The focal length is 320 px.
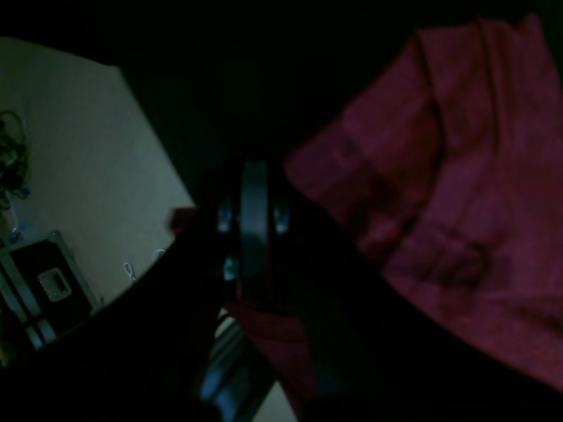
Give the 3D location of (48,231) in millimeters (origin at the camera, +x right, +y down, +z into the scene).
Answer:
(-1419, 124, 1866)

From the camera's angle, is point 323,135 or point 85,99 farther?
point 85,99

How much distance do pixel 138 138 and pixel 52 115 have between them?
60.8cm

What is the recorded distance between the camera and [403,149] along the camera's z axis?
0.157 meters

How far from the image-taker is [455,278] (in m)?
0.163

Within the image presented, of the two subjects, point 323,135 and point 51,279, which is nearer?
point 323,135

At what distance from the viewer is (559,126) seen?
5.36 inches

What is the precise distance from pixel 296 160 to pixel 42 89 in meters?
1.951

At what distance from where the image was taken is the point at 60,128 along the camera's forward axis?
5.171 feet

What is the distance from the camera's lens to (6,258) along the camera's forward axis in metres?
1.721

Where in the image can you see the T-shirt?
(477,194)

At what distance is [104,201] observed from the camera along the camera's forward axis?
1.586 metres

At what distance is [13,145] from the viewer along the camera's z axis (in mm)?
1790

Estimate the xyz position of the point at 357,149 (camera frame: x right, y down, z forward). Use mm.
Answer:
(37, -30, 160)

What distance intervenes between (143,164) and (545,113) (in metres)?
1.472

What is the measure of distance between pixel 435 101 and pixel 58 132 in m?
1.924

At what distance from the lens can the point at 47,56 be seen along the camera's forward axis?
1.482m

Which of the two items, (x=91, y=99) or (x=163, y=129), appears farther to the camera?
(x=91, y=99)
